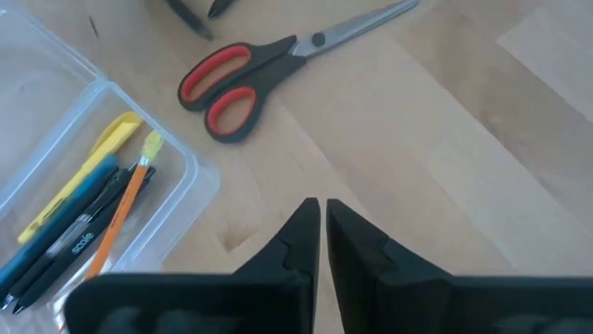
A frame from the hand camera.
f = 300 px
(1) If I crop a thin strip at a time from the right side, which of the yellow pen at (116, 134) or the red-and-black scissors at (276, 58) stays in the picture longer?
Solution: the yellow pen
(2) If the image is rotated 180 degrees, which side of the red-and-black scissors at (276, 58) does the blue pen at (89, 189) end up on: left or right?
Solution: right
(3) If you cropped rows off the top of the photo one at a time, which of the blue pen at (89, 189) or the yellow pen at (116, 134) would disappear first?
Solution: the yellow pen
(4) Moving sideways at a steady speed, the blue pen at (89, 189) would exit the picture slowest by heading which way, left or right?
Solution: right
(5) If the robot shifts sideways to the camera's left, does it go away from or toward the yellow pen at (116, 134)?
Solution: toward
